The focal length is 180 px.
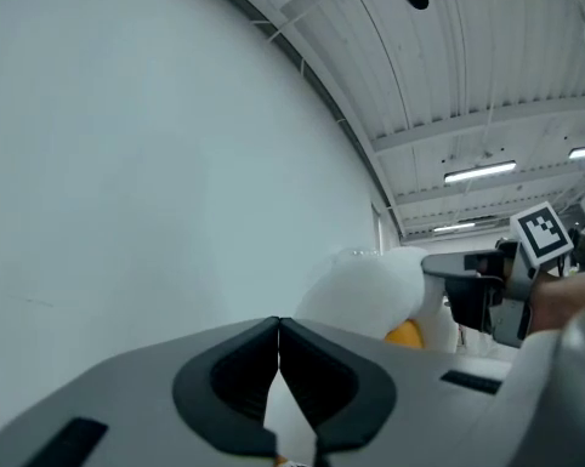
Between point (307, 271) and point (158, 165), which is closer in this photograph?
point (158, 165)

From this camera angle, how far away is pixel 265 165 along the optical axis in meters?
0.706

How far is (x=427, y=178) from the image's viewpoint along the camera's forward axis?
9.273 feet

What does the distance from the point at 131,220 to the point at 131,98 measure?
12.92 inches

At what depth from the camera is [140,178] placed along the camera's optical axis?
33.2 centimetres

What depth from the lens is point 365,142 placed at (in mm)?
1927

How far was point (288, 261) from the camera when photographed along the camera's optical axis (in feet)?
2.419

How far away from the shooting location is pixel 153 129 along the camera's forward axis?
0.359 m

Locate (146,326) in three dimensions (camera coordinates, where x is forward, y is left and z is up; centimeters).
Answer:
(30.0, 30.9, -20.4)

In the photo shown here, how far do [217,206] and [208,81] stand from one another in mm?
481

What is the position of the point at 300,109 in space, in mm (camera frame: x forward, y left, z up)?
(1082, -64, 818)

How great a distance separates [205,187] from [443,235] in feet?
20.949

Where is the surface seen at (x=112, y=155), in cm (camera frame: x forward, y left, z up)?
(27.8, 39.2, 17.3)

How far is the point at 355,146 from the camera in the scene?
216.9 centimetres

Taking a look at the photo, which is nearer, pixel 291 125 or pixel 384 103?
pixel 291 125

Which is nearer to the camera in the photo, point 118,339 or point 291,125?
point 118,339

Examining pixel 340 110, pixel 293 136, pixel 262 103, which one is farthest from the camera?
pixel 340 110

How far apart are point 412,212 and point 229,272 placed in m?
5.043

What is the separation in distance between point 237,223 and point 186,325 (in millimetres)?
323

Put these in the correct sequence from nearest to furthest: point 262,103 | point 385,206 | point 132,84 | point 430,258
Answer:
point 430,258 < point 132,84 < point 262,103 < point 385,206

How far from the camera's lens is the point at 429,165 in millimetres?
2487

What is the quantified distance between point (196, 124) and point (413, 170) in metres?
3.217

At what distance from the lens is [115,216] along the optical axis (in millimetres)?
284
